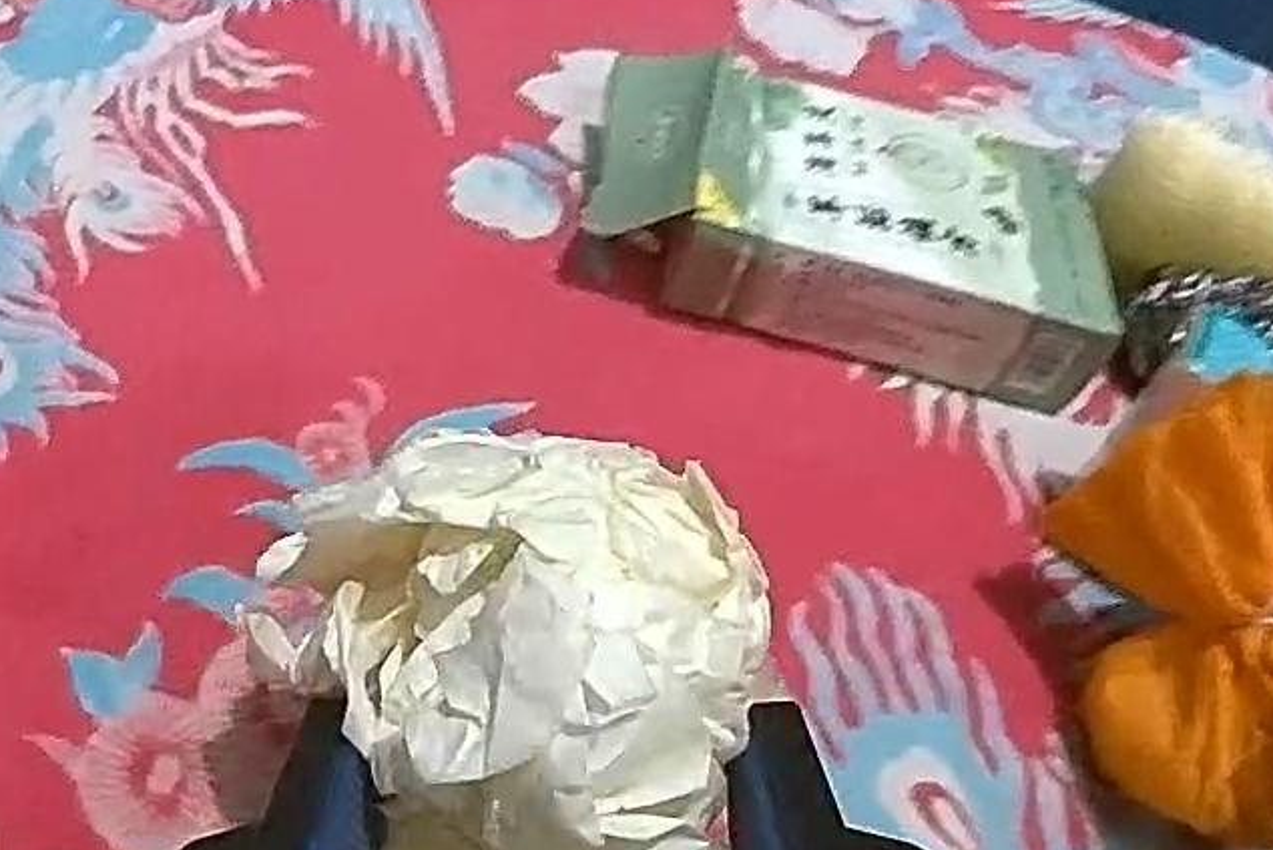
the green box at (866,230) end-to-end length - 11 cm
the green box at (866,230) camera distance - 22 cm
